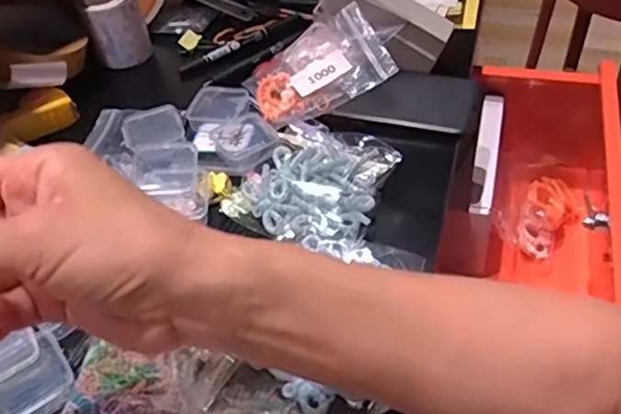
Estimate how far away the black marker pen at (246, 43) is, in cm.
60.6
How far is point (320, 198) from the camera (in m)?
0.432
